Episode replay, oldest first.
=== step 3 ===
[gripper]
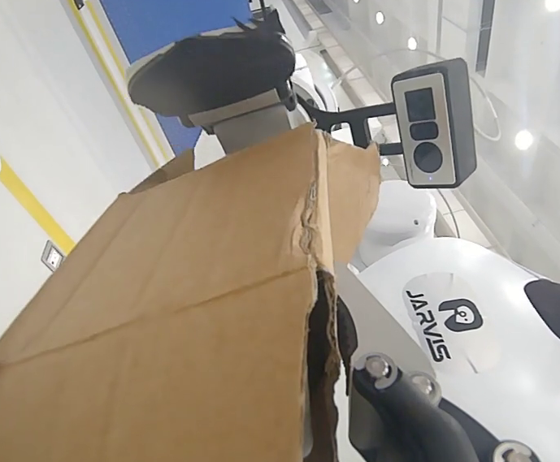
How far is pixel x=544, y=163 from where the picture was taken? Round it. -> 4.9 m
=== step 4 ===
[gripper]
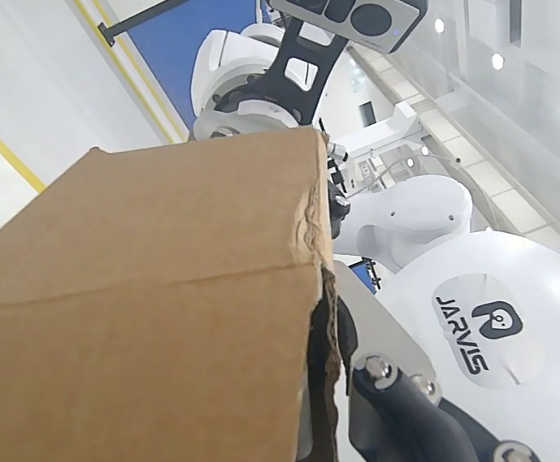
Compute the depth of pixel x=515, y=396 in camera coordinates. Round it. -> 0.2 m
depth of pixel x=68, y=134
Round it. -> 2.0 m
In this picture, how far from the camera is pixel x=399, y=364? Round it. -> 0.1 m
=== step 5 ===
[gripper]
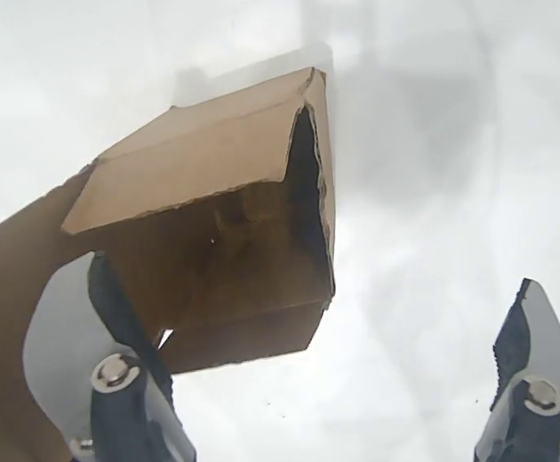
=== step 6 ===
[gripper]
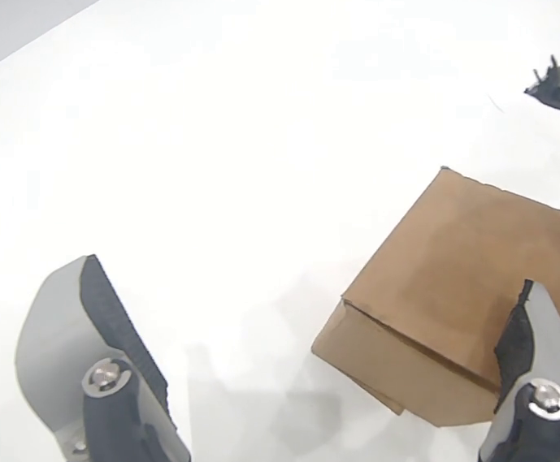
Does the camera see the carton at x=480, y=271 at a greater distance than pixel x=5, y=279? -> nope
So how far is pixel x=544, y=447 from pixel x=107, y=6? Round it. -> 0.4 m
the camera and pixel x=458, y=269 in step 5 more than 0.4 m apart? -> nope
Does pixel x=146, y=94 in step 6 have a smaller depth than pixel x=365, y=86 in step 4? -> yep
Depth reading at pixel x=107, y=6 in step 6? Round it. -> 0.3 m
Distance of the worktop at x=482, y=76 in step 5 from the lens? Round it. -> 0.2 m
